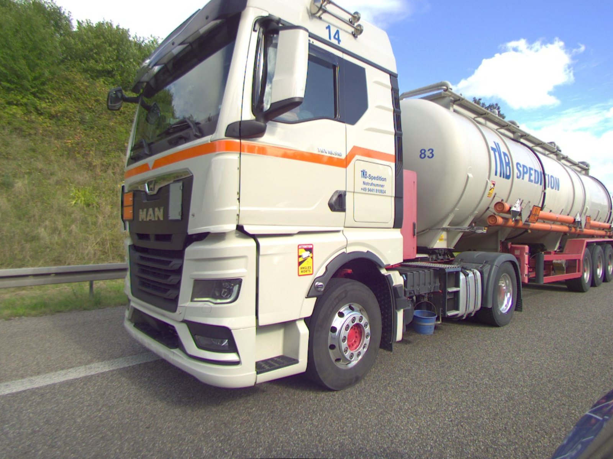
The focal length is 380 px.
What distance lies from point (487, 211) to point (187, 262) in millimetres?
5223

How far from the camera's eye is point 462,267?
509 centimetres

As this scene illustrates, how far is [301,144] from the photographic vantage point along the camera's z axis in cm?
311

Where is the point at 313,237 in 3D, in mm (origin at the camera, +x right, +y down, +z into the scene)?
(55, 67, 3185)

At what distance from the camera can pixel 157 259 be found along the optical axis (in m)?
3.73

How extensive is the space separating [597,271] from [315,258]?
32.5 ft

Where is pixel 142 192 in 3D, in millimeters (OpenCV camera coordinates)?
(-1736, -378, 3960)

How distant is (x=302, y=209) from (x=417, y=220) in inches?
89.7

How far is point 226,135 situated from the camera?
2818 millimetres

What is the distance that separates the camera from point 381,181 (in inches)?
151

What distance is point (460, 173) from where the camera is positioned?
17.8 ft

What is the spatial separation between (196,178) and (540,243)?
10.4 meters

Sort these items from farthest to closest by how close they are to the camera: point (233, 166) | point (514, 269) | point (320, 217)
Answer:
point (514, 269) > point (320, 217) > point (233, 166)

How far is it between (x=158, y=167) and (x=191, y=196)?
767 millimetres

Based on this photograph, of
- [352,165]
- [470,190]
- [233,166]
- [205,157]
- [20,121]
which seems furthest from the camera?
[20,121]

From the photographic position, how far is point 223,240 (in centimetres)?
287

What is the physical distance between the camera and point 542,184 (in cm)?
755

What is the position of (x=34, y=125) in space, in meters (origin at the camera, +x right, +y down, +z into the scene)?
(-10.87, -4.01, 14.74)

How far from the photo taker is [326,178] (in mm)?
3294

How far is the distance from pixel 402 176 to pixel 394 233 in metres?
0.90

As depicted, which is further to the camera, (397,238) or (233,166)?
(397,238)

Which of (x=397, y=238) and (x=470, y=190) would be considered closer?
(x=397, y=238)

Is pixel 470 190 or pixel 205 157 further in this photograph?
pixel 470 190
